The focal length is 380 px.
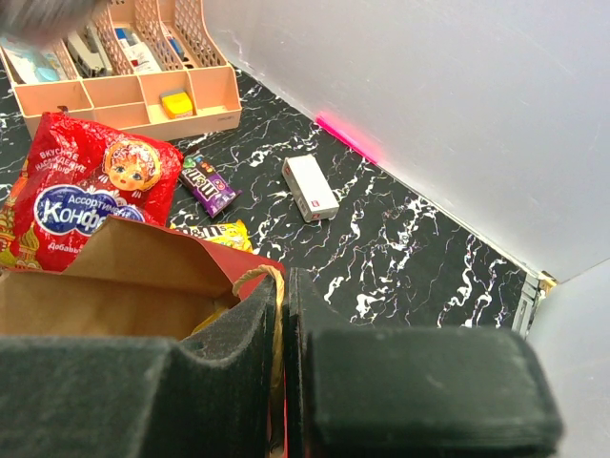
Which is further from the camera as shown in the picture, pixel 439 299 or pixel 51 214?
pixel 439 299

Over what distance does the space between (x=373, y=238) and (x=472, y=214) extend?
0.234 meters

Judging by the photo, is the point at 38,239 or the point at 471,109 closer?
the point at 38,239

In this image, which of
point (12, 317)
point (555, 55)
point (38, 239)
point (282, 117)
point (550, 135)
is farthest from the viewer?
point (282, 117)

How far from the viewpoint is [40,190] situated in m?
0.424

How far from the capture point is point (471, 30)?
0.568m

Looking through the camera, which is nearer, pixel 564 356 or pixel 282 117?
pixel 564 356

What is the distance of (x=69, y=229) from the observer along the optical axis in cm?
42.6

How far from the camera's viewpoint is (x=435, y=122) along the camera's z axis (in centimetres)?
67.6

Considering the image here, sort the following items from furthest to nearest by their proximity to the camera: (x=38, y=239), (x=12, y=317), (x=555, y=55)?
(x=555, y=55)
(x=38, y=239)
(x=12, y=317)

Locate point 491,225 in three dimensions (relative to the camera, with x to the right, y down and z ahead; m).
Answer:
(0.365, -0.014, 0.733)

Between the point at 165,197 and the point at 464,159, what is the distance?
523mm

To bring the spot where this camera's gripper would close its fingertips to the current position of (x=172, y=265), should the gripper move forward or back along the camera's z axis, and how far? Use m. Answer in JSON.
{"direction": "forward", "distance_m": 0.116}

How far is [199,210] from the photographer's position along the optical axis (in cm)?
57.9

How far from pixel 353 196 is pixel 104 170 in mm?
412

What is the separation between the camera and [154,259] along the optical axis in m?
0.260

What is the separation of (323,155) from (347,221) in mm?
158

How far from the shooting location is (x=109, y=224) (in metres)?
0.243

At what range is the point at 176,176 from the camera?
0.493 meters

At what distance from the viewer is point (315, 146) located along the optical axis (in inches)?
29.15

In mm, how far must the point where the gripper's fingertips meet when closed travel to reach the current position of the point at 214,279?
137

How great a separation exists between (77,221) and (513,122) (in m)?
0.653

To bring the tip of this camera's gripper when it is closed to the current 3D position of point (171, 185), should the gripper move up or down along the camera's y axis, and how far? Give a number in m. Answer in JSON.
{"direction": "up", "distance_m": 0.078}

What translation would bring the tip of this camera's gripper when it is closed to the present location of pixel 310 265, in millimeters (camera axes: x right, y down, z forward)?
(15, 35, 435)

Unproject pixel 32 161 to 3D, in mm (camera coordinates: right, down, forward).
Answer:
(-326, -85, 443)

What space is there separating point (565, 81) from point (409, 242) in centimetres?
33.4

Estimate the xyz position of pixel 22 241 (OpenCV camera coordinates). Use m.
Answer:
(-0.319, 0.010, 0.418)
